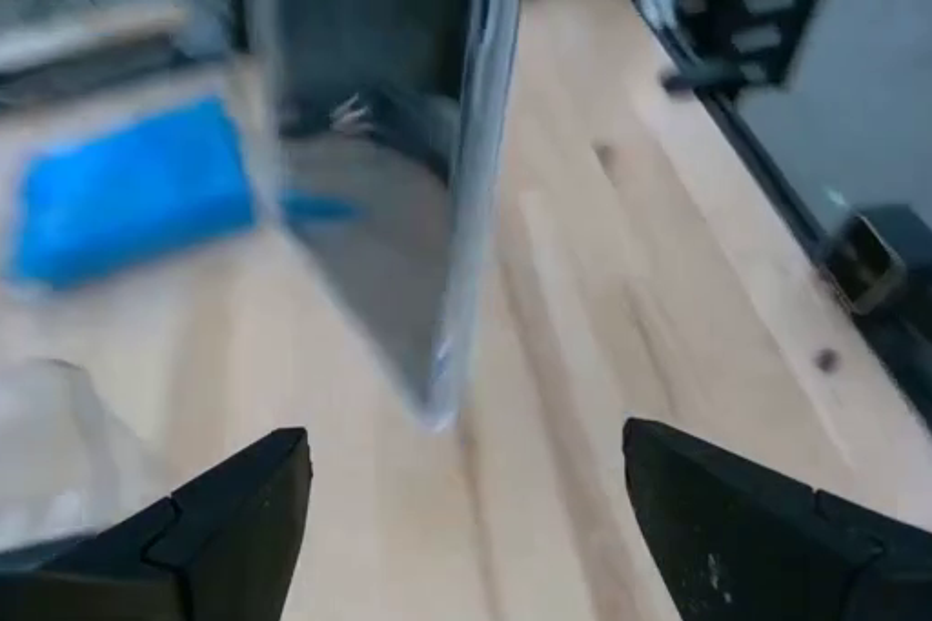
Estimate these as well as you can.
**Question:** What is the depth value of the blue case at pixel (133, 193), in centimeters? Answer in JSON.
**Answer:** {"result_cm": 49.0}

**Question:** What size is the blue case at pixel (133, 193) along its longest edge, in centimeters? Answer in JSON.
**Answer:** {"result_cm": 20.0}

